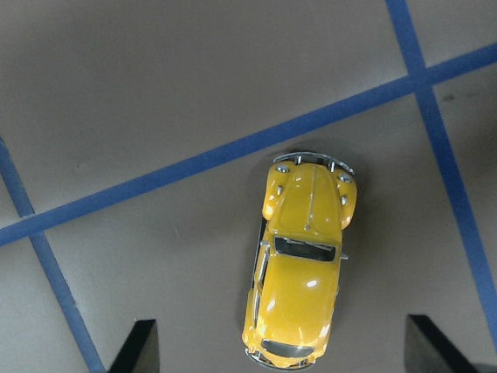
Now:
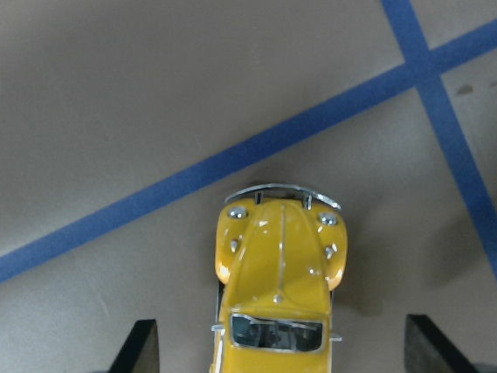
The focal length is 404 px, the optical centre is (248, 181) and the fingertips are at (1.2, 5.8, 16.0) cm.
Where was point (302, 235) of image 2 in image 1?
[326, 188]
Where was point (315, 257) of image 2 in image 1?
[334, 203]
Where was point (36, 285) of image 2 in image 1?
[129, 212]
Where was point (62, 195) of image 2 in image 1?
[156, 148]
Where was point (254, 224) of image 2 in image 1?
[293, 178]
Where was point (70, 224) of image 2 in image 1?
[158, 170]
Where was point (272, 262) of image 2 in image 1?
[304, 204]
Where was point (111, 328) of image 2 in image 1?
[179, 249]
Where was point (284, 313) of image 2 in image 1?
[310, 238]
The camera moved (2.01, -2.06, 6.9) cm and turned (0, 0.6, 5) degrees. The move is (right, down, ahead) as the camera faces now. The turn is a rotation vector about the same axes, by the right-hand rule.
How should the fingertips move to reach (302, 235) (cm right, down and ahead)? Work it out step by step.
In image 1: (326, 188)
Lens distortion: small
With the camera's turn undone = (326, 188) rotated by (0, -0.6, -5) degrees = (322, 181)
Shift in y = 181 - 235 = -54 px
Pixels from centre = 181 - 181 = 0 px
Depth = (focal length * move down - pixels from centre * move ahead) / shift = (404 * (-2.06) - 0 * 6.9) / (-54) = (-832.24 - 0) / (-54) = -832.24 / (-54) = 15.4 cm
Right of the camera = (x - centre x) * depth / focal length = (302 - 248) * 15.4 / 404 = 2.1 cm
Down from the camera = (y - centre y) * depth / focal length = (235 - 181) * 15.4 / 404 = 2.1 cm
Offset = (right, down, depth) - fingertips = (2.1, 2.1, 15.4) - (1.2, 5.8, 16.0) = (0.9, -3.7, -0.6) cm
Between the fingers? no
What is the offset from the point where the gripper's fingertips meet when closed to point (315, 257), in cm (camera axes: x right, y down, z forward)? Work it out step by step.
In image 1: (334, 203)
Lens distortion: small
With the camera's turn undone = (334, 203) rotated by (0, -0.6, -5) degrees = (331, 196)
Shift in y = 196 - 257 = -61 px
Pixels from centre = 196 - 181 = 15 px
Depth = (focal length * move down - pixels from centre * move ahead) / shift = (404 * (-2.06) - 15 * 6.9) / (-61) = (-832.24 - 103.5) / (-61) = -935.74 / (-61) = 15.3 cm
Right of the camera = (x - centre x) * depth / focal length = (315 - 248) * 15.3 / 404 = 2.5 cm
Down from the camera = (y - centre y) * depth / focal length = (257 - 181) * 15.3 / 404 = 2.9 cm
Offset = (right, down, depth) - fingertips = (2.5, 2.9, 15.3) - (1.2, 5.8, 16.0) = (1.3, -2.9, -0.7) cm
Between the fingers? no
